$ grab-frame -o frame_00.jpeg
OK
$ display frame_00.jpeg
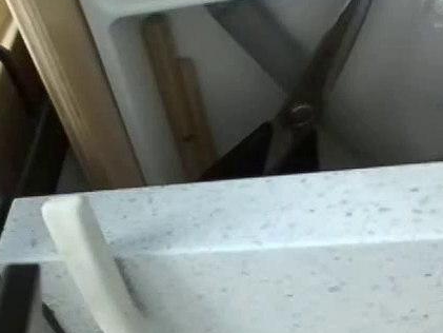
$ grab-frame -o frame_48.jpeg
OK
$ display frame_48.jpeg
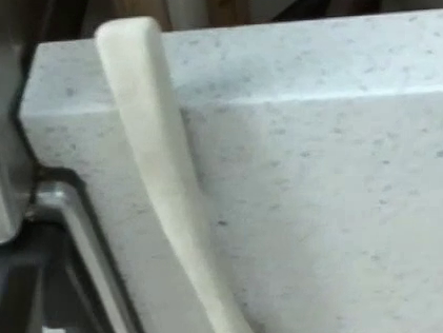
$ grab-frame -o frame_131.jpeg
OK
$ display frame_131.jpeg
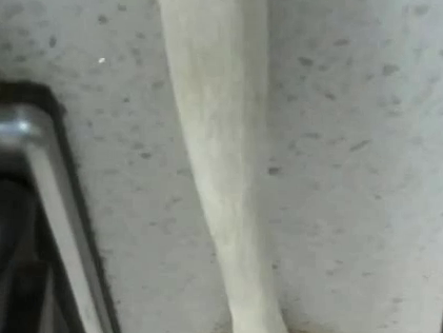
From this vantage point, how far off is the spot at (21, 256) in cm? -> The spot at (21, 256) sits about 17.8 cm away.
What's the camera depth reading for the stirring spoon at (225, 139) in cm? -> The camera is 16.8 cm from the stirring spoon at (225, 139).
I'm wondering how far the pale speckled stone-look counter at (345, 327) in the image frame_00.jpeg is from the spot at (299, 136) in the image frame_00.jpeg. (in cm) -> Somewhere around 12.7 cm.
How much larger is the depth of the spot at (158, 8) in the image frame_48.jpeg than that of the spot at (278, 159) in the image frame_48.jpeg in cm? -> Close to 6.1 cm.
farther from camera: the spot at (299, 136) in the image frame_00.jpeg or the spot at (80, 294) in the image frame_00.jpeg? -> The spot at (299, 136) in the image frame_00.jpeg, I'd say.
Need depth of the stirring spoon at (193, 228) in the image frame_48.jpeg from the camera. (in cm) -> I'd say 29.1 cm.
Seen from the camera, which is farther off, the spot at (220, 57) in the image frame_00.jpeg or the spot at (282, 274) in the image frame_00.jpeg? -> The spot at (220, 57) in the image frame_00.jpeg sits farther back.
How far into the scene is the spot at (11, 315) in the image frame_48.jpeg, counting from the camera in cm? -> Close to 12.7 cm.
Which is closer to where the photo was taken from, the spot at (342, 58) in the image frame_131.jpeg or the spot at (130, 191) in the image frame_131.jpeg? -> It looks like the spot at (342, 58) in the image frame_131.jpeg is nearer.
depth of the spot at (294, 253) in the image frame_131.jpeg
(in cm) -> About 23.9 cm from the camera.
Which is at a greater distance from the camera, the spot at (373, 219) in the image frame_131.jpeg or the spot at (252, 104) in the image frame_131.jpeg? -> The spot at (373, 219) in the image frame_131.jpeg, it's more distant.
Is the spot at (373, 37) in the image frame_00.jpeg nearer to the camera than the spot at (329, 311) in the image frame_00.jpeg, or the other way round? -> Going with the spot at (329, 311) in the image frame_00.jpeg.
